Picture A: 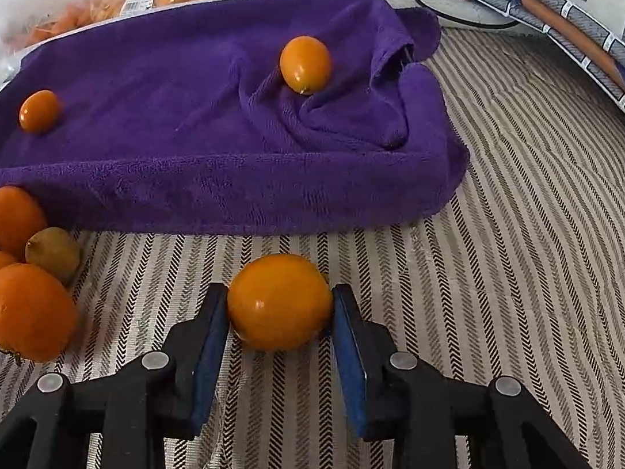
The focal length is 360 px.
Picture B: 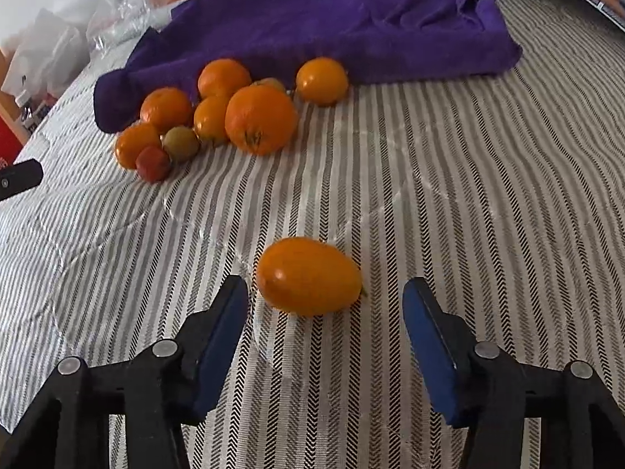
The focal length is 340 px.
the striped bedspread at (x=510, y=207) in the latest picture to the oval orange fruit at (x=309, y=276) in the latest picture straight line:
4.1 inches
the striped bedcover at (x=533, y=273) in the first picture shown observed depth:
4.8 inches
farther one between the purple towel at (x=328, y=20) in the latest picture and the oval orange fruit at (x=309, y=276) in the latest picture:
The purple towel
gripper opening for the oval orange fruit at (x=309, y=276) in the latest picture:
1.7 inches
